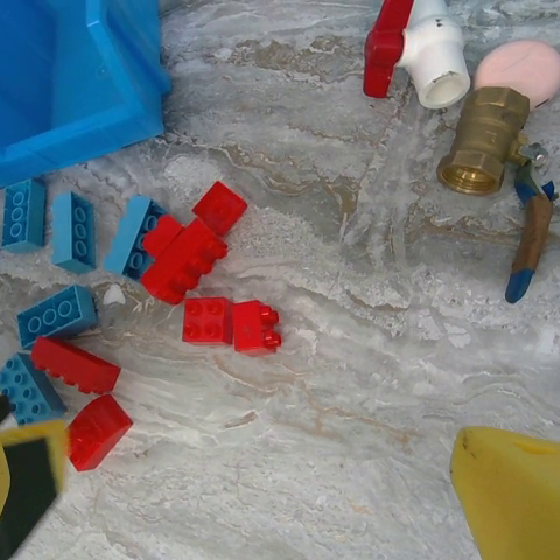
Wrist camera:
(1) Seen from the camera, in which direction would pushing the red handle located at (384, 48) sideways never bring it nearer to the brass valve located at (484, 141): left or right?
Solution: left
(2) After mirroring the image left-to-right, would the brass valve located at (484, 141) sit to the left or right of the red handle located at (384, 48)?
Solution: left
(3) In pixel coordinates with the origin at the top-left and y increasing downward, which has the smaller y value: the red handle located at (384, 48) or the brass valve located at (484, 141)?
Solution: the red handle
